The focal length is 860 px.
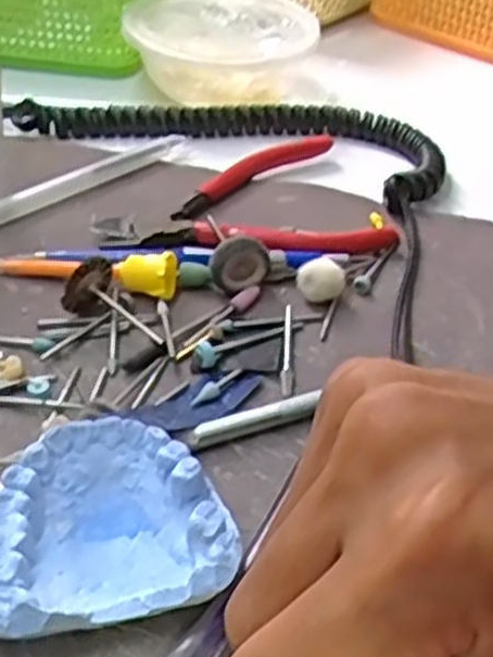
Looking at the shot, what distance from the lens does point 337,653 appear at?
0.14 metres

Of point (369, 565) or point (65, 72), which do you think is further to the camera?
point (65, 72)

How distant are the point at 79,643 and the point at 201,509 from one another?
1.85 inches

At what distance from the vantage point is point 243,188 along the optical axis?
419 mm

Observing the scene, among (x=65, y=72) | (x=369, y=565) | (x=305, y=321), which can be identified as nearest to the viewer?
(x=369, y=565)

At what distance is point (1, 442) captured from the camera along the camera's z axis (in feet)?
0.94

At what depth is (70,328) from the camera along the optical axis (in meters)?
0.33

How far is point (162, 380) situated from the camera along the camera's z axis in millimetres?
312

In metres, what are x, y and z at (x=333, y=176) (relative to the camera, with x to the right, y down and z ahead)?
(0.044, -0.075, 0.425)

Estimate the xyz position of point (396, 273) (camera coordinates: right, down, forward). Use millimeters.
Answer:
(65, -24, 364)

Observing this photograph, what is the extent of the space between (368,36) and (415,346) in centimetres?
34.7

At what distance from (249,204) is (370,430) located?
265 mm

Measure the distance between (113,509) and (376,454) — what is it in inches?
4.68

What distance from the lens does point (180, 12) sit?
1.569 ft

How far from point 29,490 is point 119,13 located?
316 millimetres

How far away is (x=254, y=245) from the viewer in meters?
0.34

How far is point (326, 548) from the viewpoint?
0.525 ft

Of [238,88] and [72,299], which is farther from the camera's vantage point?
[238,88]

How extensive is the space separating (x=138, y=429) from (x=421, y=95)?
0.45 metres

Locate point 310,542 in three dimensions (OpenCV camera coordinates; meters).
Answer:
(0.012, 0.041, 0.163)

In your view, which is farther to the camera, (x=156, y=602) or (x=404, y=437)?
(x=156, y=602)

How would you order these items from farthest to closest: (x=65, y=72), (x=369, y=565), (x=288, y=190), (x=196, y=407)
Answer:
(x=65, y=72), (x=288, y=190), (x=196, y=407), (x=369, y=565)

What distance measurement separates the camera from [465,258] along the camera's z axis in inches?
14.77
